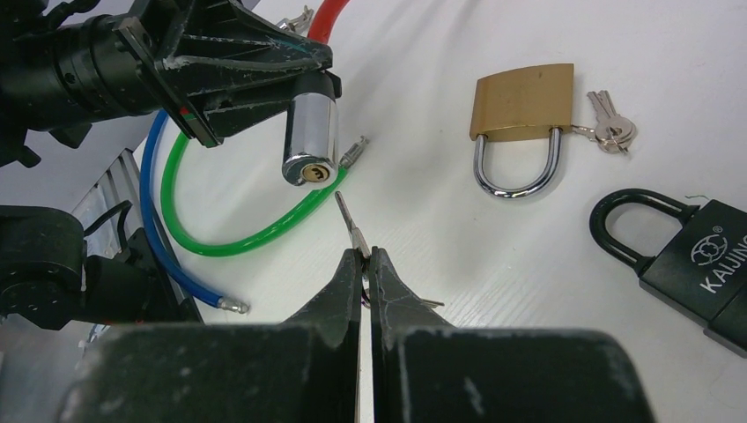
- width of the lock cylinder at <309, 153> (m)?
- 0.023 meters
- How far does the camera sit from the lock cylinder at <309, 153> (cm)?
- 16.2 centimeters
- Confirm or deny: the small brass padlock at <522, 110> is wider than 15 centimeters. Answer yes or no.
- no
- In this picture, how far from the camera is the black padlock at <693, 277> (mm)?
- 170 millimeters
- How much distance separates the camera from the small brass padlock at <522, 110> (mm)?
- 258 millimeters
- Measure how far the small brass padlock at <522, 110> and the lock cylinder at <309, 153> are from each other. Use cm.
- 16.7 centimeters
